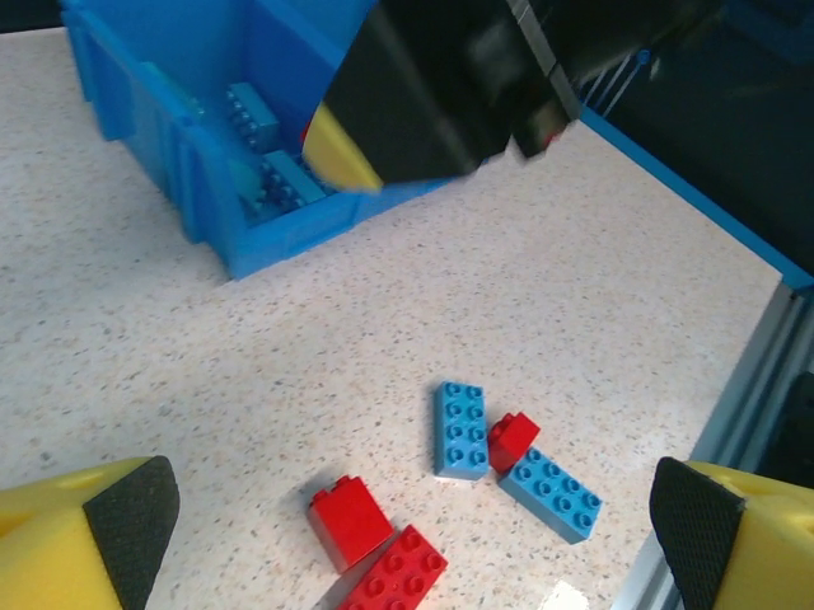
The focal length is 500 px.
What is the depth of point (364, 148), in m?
0.17
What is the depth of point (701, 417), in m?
0.44
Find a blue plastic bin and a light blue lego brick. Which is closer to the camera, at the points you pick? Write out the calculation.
Blue plastic bin: at (210, 47), depth ≈ 45.4 cm
Light blue lego brick: at (538, 483), depth ≈ 32.9 cm
Compare the depths: 32.9 < 45.4
Answer: light blue lego brick
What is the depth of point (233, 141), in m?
0.47
